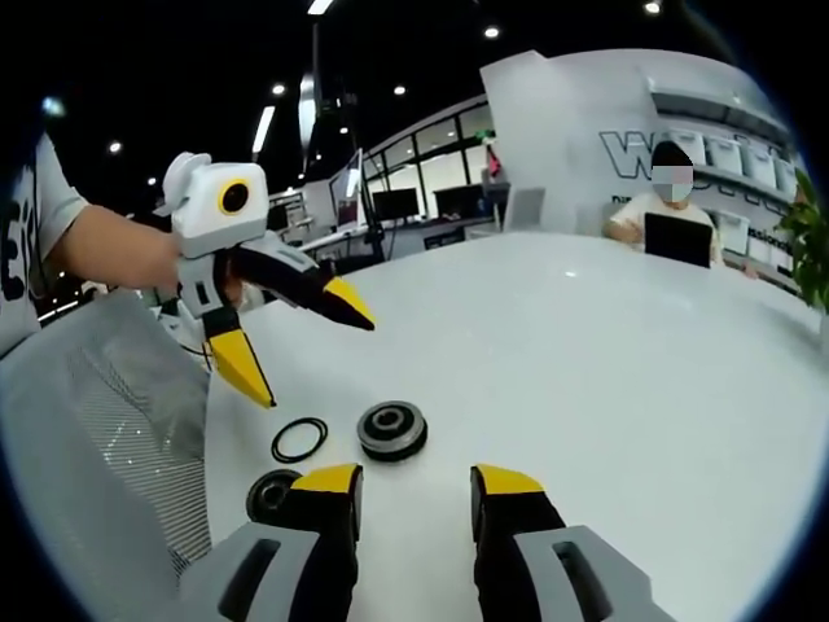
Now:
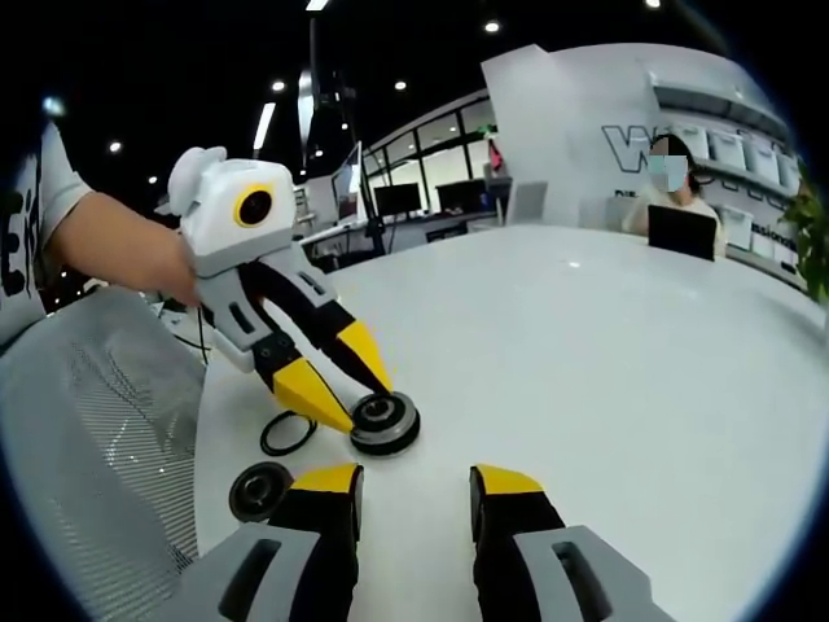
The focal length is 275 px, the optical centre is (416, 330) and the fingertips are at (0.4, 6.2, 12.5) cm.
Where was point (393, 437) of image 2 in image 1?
[402, 445]
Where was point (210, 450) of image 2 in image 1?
[220, 455]
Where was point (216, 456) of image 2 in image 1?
[227, 462]
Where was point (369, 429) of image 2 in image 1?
[380, 437]
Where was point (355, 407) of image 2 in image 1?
[366, 416]
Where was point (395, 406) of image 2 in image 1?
[405, 416]
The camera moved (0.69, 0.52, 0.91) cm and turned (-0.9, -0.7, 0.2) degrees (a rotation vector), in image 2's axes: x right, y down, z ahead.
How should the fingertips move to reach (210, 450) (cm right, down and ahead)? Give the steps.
In image 1: (220, 455)
Lens distortion: too large to triangulate
Depth by eye ≈ 15.3 cm
Right of the camera ≈ -16.0 cm
Down from the camera ≈ 9.3 cm
Offset = (right, down, depth) - fingertips = (-16.0, 9.3, 15.3) - (0.4, 6.2, 12.5) = (-16.4, 3.1, 2.8) cm
Would the fingertips close on that exact spot? no
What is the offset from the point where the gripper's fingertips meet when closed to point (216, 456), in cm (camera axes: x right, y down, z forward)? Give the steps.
In image 1: (227, 462)
Lens distortion: too large to triangulate
Depth by eye ≈ 14.8 cm
Right of the camera ≈ -14.8 cm
Down from the camera ≈ 9.4 cm
Offset = (right, down, depth) - fingertips = (-14.8, 9.4, 14.8) - (0.4, 6.2, 12.5) = (-15.2, 3.2, 2.3) cm
Would the fingertips close on that exact spot? no
